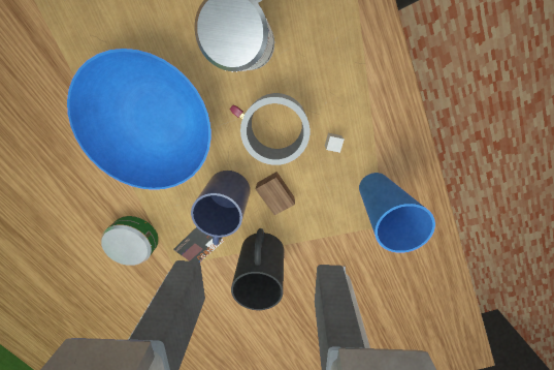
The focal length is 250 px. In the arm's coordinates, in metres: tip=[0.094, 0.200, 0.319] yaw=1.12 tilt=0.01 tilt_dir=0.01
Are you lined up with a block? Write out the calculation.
Block: at (333, 143)
Going straight down, the gripper lands at: (280, 120)
Offset right in the picture ≈ 0.077 m
Offset up in the picture ≈ -0.028 m
Picture right, in the arm's axes = (cos(yaw), sin(yaw)) = (cos(1.12), sin(1.12)) = (0.436, 0.900)
Picture up, in the arm's axes = (-sin(yaw), cos(yaw)) = (-0.900, 0.436)
Move = offset right × picture right + offset up × picture up = 0.077 × (0.436, 0.900) + (-0.028) × (-0.900, 0.436) = (0.059, 0.057) m
New position = tip + move = (0.094, 0.200) + (0.059, 0.057) = (0.153, 0.257) m
Length of the move = √(0.059² + 0.057²) = 0.082 m
Lined up (within 0.02 m)? 0.082 ≥ 0.02, so no
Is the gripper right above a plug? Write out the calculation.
Plug: at (236, 112)
Going straight down, the gripper lands at: (280, 120)
Offset right in the picture ≈ -0.064 m
Offset up in the picture ≈ 0.012 m
Picture right, in the arm's axes = (cos(yaw), sin(yaw)) = (cos(1.12), sin(1.12)) = (0.436, 0.900)
Picture up, in the arm's axes = (-sin(yaw), cos(yaw)) = (-0.900, 0.436)
Move = offset right × picture right + offset up × picture up = -0.064 × (0.436, 0.900) + 0.012 × (-0.900, 0.436) = (-0.039, -0.052) m
New position = tip + move = (0.094, 0.200) + (-0.039, -0.052) = (0.055, 0.148) m
Length of the move = √((-0.039)² + (-0.052)²) = 0.065 m
Lined up (within 0.02 m)? 0.065 ≥ 0.02, so no
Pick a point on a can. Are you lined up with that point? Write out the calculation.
Can: at (233, 31)
Going straight down, the gripper lands at: (280, 120)
Offset right in the picture ≈ -0.038 m
Offset up in the picture ≈ 0.102 m
Picture right, in the arm's axes = (cos(yaw), sin(yaw)) = (cos(1.12), sin(1.12)) = (0.436, 0.900)
Picture up, in the arm's axes = (-sin(yaw), cos(yaw)) = (-0.900, 0.436)
Move = offset right × picture right + offset up × picture up = -0.038 × (0.436, 0.900) + 0.102 × (-0.900, 0.436) = (-0.108, 0.010) m
New position = tip + move = (0.094, 0.200) + (-0.108, 0.010) = (-0.014, 0.210) m
Length of the move = √((-0.108)² + 0.010²) = 0.108 m
Lined up (within 0.02 m)? 0.108 ≥ 0.02, so no
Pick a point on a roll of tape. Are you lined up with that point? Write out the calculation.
Roll of tape: at (267, 151)
Going straight down, the gripper lands at: (280, 120)
Offset right in the picture ≈ -0.018 m
Offset up in the picture ≈ -0.042 m
Picture right, in the arm's axes = (cos(yaw), sin(yaw)) = (cos(1.12), sin(1.12)) = (0.436, 0.900)
Picture up, in the arm's axes = (-sin(yaw), cos(yaw)) = (-0.900, 0.436)
Move = offset right × picture right + offset up × picture up = -0.018 × (0.436, 0.900) + (-0.042) × (-0.900, 0.436) = (0.030, -0.035) m
New position = tip + move = (0.094, 0.200) + (0.030, -0.035) = (0.124, 0.165) m
Length of the move = √(0.030² + (-0.035)²) = 0.046 m
Lined up (within 0.02 m)? 0.046 ≥ 0.02, so no
